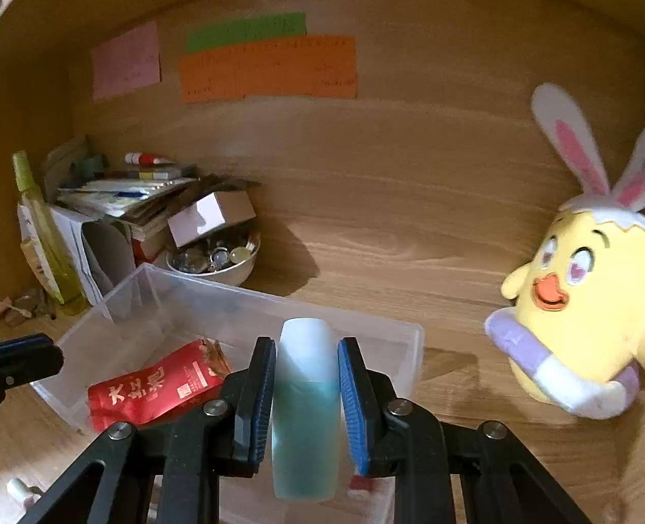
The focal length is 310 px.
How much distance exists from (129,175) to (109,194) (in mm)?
73

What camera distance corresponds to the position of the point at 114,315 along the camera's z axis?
23.4 centimetres

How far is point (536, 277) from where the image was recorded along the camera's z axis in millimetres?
225

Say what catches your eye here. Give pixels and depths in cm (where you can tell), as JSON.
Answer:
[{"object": "pale teal bottle", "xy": [306, 406], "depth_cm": 10.2}, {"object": "yellow chick plush", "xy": [590, 320]}]

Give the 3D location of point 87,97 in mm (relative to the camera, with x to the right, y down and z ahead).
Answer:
(-361, -263, 339)

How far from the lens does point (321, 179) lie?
326 millimetres

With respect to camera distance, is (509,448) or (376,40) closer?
(509,448)

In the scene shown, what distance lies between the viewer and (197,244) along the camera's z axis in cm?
32.5

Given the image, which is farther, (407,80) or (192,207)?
(192,207)

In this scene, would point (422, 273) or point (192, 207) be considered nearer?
point (192, 207)

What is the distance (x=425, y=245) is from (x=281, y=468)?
283 millimetres

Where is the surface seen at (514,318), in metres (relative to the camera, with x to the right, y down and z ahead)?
(0.161, 0.046, 0.226)

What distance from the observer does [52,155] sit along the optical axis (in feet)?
0.97

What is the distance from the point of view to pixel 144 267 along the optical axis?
0.873 ft

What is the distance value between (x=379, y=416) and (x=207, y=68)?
14.29 inches

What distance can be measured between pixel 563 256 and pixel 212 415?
25.2cm

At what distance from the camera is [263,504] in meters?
0.16

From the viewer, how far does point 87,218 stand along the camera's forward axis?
9.79 inches
